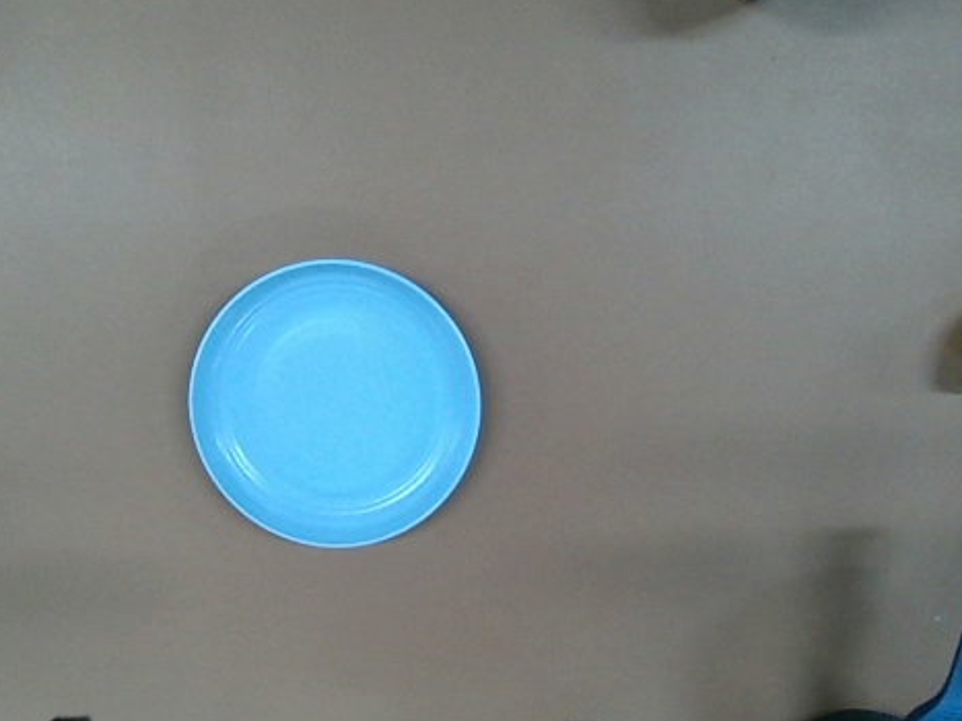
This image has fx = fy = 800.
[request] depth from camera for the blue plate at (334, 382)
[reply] 0.560 m.
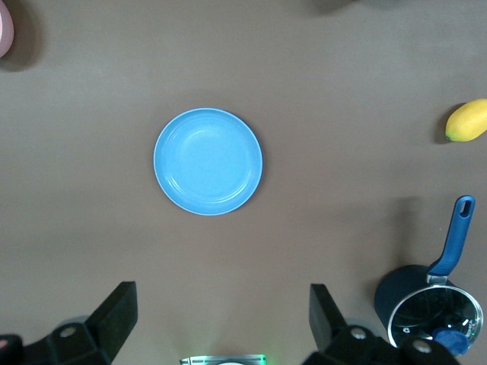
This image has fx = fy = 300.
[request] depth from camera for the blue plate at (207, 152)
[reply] 0.552 m.
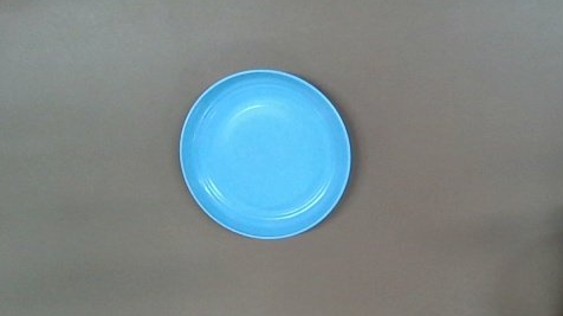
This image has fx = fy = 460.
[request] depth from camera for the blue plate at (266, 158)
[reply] 0.552 m.
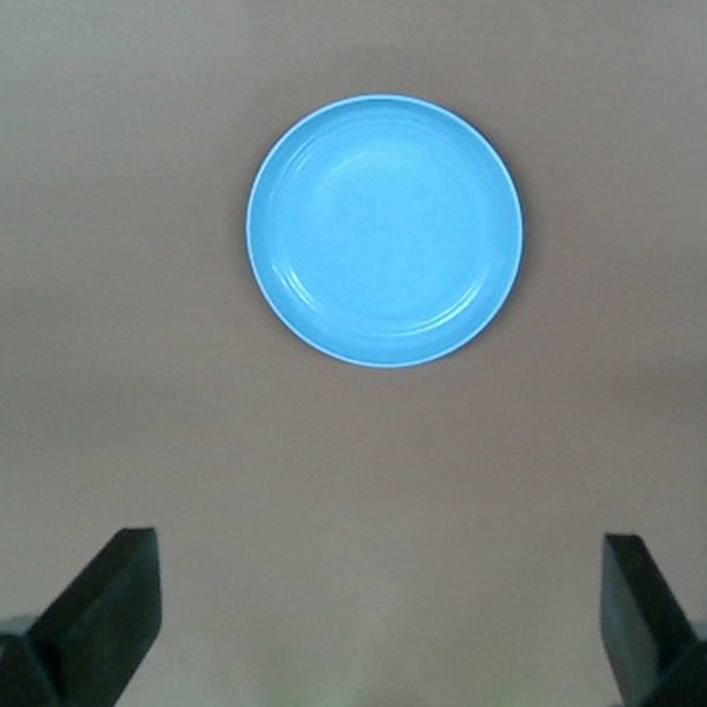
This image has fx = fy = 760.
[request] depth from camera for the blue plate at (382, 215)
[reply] 0.561 m.
